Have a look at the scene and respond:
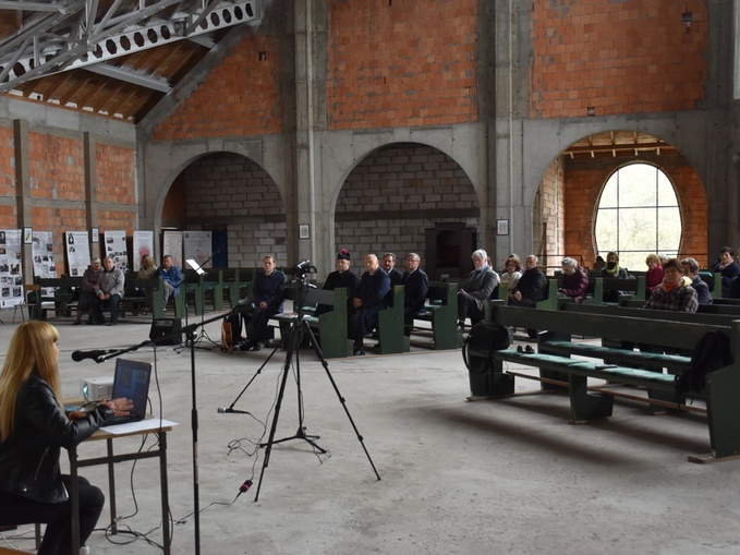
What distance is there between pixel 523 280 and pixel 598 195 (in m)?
14.6

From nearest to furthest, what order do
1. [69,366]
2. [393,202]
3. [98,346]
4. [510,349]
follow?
[510,349], [69,366], [98,346], [393,202]

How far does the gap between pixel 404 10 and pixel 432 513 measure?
1548 centimetres

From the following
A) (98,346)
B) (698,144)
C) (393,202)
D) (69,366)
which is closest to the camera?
(69,366)

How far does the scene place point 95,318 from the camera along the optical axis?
1429 cm

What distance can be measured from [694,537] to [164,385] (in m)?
5.56

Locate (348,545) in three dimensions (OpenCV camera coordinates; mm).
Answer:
(-103, 1259, 3856)

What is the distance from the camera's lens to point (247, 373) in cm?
881

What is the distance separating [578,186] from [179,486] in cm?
2207

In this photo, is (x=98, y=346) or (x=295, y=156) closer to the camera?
(x=98, y=346)

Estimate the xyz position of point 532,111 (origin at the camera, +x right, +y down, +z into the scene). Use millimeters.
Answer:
(3442, -3512, 17484)

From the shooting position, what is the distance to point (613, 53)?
55.7 ft

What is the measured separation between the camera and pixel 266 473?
198 inches

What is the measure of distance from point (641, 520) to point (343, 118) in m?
15.4

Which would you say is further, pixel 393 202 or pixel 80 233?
pixel 393 202

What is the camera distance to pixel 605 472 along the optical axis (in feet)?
16.4

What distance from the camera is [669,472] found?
196 inches

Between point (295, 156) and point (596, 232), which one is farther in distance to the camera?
point (596, 232)

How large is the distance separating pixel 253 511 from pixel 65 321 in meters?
11.7

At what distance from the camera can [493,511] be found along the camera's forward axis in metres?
4.32

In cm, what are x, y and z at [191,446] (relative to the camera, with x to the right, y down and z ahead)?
(-125, 119, 574)

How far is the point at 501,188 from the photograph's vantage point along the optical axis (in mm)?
17583

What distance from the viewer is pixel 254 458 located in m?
5.38
